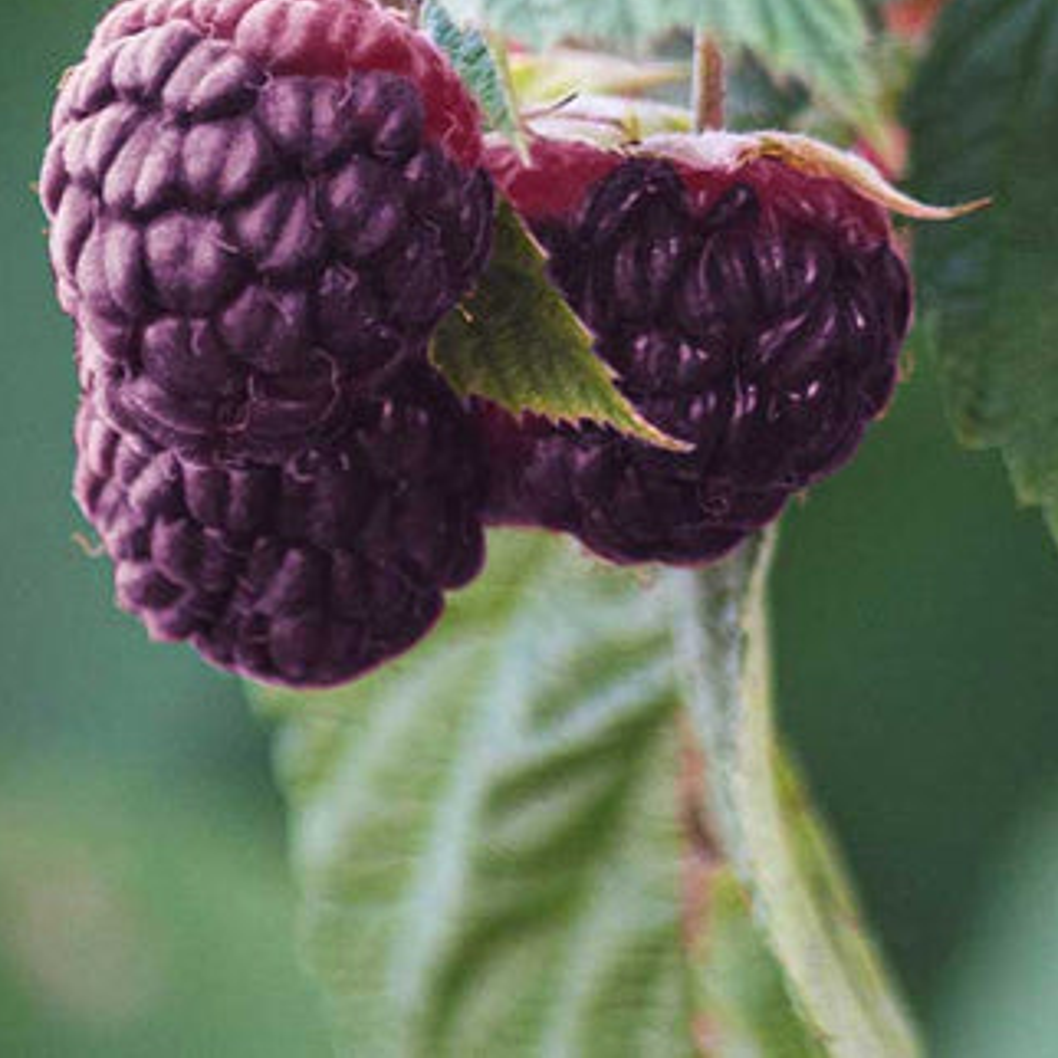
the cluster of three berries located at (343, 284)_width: 34mm.
